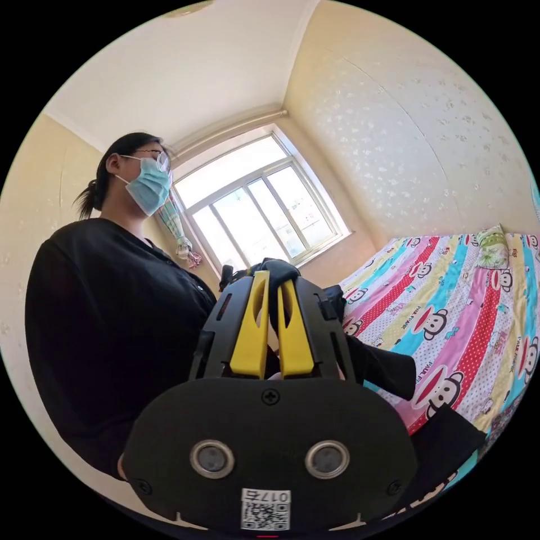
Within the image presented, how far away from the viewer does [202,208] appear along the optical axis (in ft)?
6.41

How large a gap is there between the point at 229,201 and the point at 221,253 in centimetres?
72.8

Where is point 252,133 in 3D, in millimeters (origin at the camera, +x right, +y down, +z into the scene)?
(-275, -2136, 1809)

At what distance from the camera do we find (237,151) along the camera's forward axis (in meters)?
1.97

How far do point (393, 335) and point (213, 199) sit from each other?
2.36 metres

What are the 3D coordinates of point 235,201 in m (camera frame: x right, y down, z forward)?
(-0.480, -1.006, 1.994)

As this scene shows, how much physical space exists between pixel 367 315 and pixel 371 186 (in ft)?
4.70

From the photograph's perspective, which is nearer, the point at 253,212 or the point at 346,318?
the point at 346,318

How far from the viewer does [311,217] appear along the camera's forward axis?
2.08 m

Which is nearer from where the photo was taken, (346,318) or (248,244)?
(346,318)

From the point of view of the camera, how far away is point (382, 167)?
108.3 cm

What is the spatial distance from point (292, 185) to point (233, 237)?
1.12 metres

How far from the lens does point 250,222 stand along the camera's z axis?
2020 mm

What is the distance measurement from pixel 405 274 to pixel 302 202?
163.6 cm

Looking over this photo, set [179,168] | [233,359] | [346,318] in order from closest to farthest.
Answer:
1. [233,359]
2. [346,318]
3. [179,168]

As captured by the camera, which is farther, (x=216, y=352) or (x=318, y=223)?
(x=318, y=223)

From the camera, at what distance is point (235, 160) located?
1975 mm

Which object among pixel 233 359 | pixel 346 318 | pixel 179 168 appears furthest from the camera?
pixel 179 168

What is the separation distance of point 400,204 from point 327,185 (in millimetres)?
963

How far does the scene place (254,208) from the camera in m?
2.01

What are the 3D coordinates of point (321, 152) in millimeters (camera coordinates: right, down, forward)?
(694, -1676, 1708)

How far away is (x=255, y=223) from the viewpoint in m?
2.02

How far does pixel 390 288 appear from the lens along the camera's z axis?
2.951 feet
